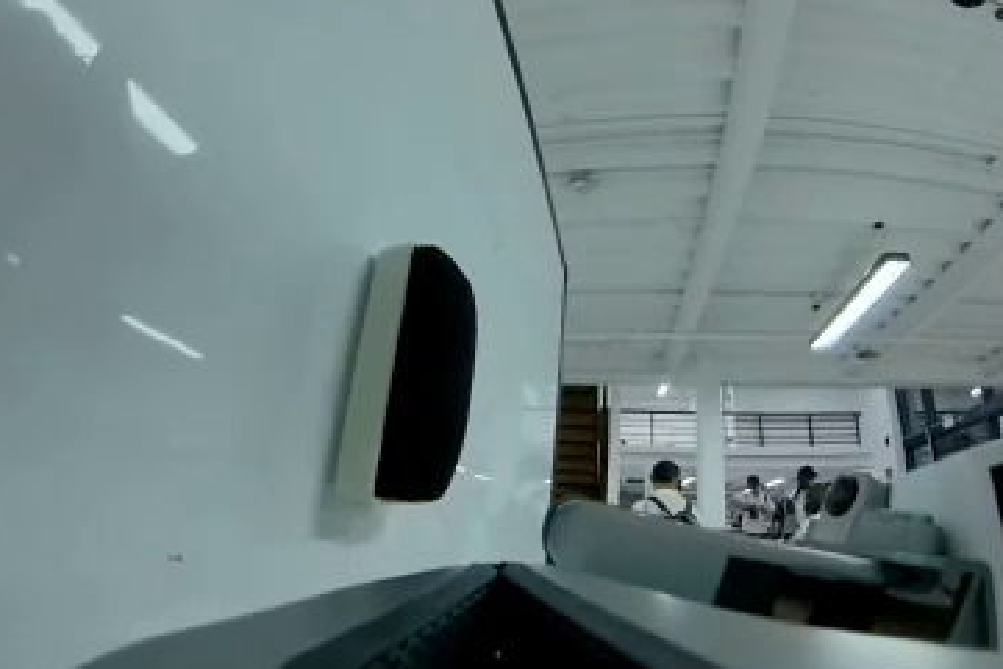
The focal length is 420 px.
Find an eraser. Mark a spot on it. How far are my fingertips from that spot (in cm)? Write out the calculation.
Where the fingertips would meet: at (527, 560), depth: about 11.0 cm
Eraser: at (409, 370), depth: about 17.3 cm
Forward = object depth - fingertip depth = 17.3 - 11.0 = 6.3 cm
Right of the fingertips: about -4.5 cm
Down from the fingertips: about -5.2 cm
Distance = sqrt(forward^2 + right^2 + down^2) = sqrt(6.3^2 + (-4.5)^2 + (-5.2)^2) = 9.3 cm
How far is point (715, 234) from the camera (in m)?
2.094
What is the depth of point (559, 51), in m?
1.302
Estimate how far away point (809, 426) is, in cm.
334.4
